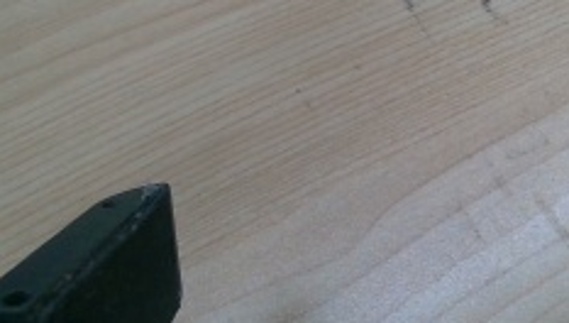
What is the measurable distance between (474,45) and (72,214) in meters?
0.127

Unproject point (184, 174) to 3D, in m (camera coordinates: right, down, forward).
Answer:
(-0.028, 0.004, 0.156)

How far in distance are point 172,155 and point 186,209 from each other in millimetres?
18

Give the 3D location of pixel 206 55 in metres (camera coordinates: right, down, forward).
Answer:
(-0.024, -0.034, 0.173)

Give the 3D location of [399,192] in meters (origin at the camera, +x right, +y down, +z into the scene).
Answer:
(0.031, 0.008, 0.139)

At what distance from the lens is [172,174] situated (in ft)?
0.516

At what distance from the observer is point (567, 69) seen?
142 mm

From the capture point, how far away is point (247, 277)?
13.9 centimetres

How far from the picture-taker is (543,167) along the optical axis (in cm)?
13.2

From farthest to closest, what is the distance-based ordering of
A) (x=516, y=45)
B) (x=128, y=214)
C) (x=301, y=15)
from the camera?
1. (x=301, y=15)
2. (x=516, y=45)
3. (x=128, y=214)

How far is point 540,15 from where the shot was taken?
151mm

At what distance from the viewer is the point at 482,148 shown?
13.9cm

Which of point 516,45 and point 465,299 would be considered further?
point 516,45

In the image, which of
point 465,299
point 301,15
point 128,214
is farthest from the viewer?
point 301,15

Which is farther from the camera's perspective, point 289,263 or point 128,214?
point 289,263

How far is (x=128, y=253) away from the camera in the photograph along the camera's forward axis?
80 mm

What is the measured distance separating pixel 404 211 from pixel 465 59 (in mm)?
50

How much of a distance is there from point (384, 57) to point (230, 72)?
0.048 m

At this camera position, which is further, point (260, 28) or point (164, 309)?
point (260, 28)

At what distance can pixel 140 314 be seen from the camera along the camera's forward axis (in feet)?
0.274

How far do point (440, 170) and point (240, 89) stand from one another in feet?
0.214

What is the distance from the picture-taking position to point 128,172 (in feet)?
0.529

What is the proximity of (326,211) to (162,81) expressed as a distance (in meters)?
0.069
